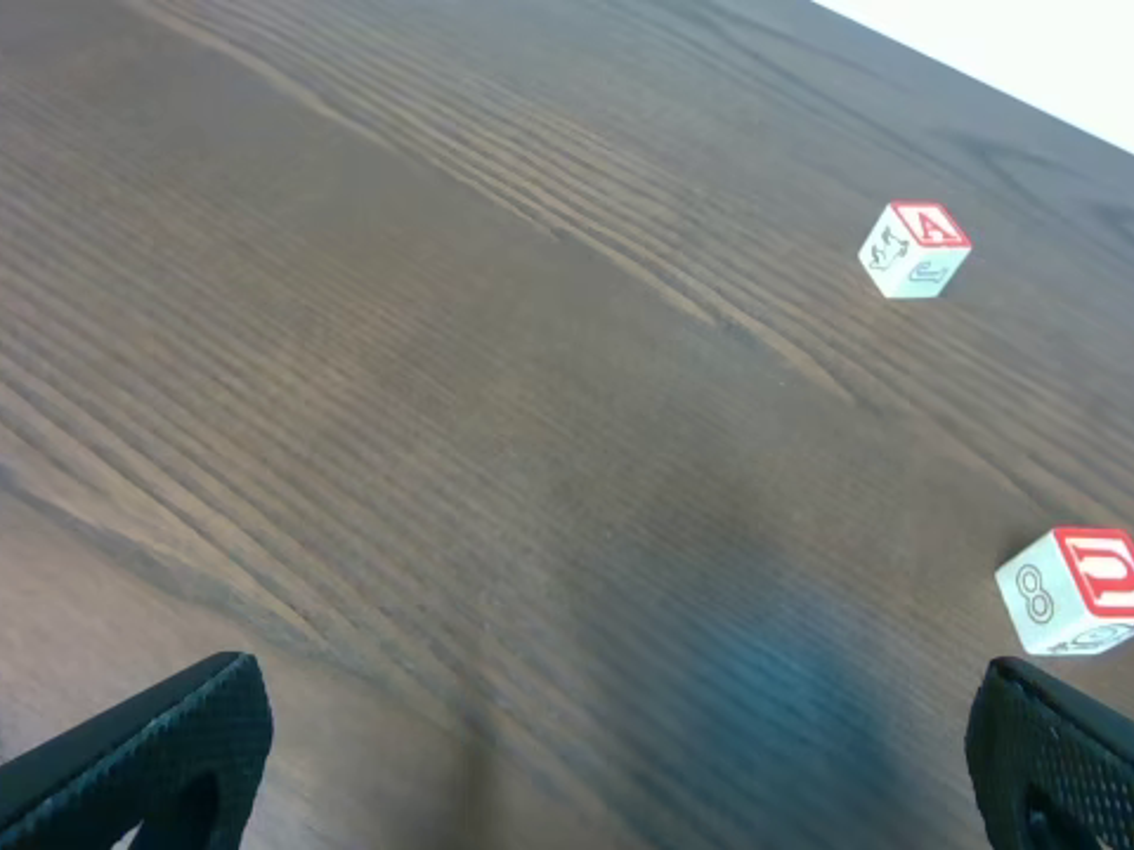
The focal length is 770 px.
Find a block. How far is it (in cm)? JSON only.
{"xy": [1076, 586], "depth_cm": 23.0}
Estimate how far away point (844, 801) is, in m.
0.203
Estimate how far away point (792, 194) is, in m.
0.374
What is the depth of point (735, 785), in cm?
19.9
